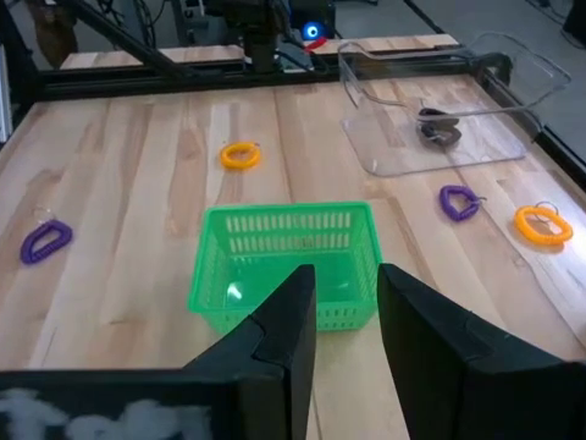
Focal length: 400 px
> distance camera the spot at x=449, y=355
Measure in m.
0.06 metres from the camera.
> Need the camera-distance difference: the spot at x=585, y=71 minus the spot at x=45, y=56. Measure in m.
That's about 2.01 metres.
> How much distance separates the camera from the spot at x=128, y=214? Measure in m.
I'd say 0.45 metres.
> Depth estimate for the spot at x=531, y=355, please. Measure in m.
The spot at x=531, y=355 sits about 0.06 metres away.
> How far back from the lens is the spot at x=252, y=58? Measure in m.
0.64 metres from the camera.
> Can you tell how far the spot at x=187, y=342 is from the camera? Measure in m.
It's roughly 0.34 metres from the lens.
